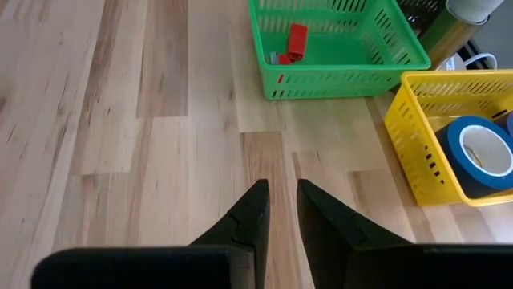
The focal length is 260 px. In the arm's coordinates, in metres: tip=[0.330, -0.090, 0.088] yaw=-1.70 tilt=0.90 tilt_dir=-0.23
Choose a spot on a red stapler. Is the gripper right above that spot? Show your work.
Red stapler: pixel (296, 42)
Going straight down, the gripper lands at: (260, 236)
Offset right in the image ≈ 0.032 m
Offset up in the image ≈ 0.188 m
Image right, in the arm's axes = (cos(yaw), sin(yaw)) = (cos(-1.70), sin(-1.70)) = (-0.129, -0.992)
Image up, in the arm's axes = (-sin(yaw), cos(yaw)) = (0.992, -0.129)
Move = offset right · image right + offset up · image up = 0.032 · (-0.129, -0.992) + 0.188 · (0.992, -0.129) = (0.182, -0.056) m
New position = tip + move = (0.330, -0.090) + (0.182, -0.056) = (0.512, -0.146) m
Distance to move = √(0.182² + (-0.056)²) = 0.190 m
Lined up (within 0.02 m)? 0.190 ≥ 0.02, so no
